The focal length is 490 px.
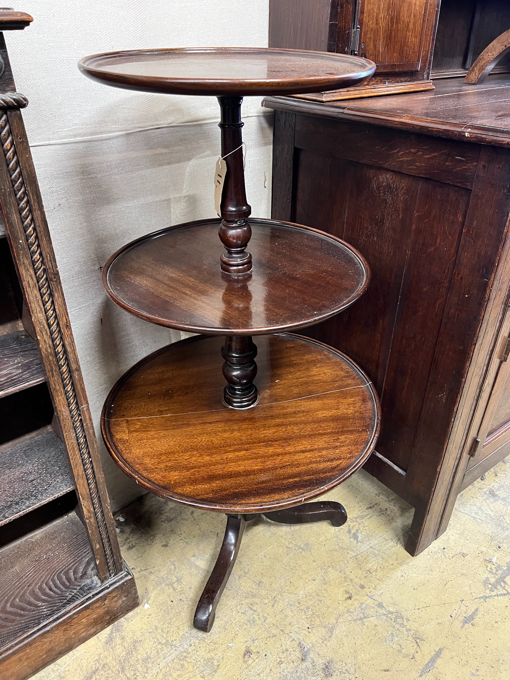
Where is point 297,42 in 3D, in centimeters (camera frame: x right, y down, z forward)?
(11, -76, 126)

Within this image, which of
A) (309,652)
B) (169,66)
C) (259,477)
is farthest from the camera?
(309,652)

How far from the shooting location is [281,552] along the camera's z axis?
149cm

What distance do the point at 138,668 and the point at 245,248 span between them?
3.47 feet

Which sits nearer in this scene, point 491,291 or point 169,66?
point 169,66

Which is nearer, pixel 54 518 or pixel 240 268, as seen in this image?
pixel 240 268

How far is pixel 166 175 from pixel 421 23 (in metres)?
0.78

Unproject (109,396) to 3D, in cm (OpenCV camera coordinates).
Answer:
(-36, 14, 120)

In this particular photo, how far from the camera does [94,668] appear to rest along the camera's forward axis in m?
1.21

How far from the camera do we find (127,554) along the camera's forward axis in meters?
1.48

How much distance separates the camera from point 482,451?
1462 mm

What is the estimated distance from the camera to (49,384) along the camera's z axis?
3.11ft

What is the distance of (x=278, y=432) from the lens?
3.69 ft

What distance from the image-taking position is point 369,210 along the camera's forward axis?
4.09 ft

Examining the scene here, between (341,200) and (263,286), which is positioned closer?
(263,286)

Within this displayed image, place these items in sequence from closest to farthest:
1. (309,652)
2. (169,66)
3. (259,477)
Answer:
1. (169,66)
2. (259,477)
3. (309,652)

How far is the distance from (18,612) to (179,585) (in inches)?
16.5

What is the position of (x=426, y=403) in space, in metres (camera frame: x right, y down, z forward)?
(0.44, 0.16, 1.27)

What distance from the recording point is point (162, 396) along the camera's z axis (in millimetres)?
1226

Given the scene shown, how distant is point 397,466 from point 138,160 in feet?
3.62

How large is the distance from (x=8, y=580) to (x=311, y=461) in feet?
2.65

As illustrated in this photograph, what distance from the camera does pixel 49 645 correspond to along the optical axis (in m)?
1.18

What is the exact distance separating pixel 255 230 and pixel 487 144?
55cm
